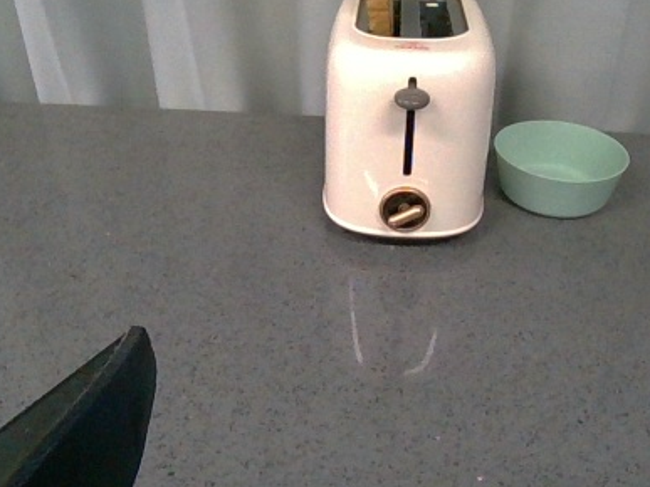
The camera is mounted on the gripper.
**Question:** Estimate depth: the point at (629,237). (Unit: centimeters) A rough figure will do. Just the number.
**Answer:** 56

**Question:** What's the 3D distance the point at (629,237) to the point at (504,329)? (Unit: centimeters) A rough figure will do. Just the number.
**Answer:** 18

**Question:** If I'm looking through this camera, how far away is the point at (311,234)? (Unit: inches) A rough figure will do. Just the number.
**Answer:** 22

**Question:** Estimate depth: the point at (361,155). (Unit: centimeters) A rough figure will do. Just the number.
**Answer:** 50

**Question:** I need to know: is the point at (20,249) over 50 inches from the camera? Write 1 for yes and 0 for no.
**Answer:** 0

